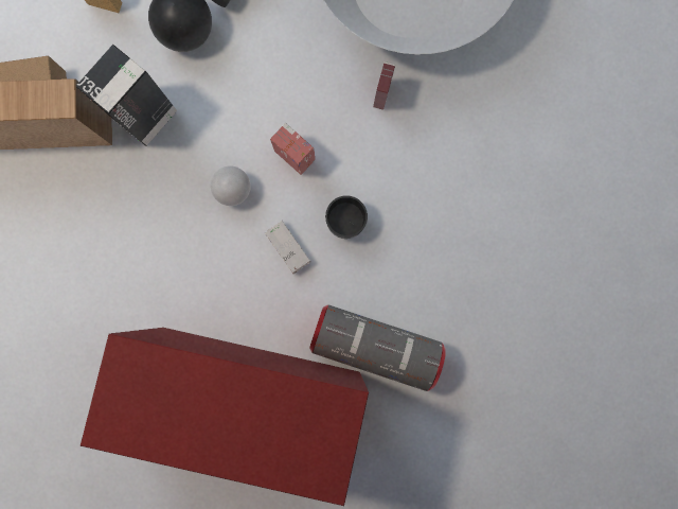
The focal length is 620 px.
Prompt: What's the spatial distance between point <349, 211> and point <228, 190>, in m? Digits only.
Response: 0.13

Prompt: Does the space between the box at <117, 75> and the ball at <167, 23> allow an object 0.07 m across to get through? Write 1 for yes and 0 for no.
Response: 0

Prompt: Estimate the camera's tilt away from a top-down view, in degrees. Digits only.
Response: 5

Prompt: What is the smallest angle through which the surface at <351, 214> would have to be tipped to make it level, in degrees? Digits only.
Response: 0

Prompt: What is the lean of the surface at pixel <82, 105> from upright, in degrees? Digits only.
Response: 0

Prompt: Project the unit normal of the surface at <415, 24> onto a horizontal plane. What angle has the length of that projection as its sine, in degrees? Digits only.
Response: 0

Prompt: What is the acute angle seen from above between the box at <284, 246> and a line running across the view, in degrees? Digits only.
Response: 55

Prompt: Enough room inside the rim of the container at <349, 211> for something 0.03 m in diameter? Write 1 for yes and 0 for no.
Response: 1

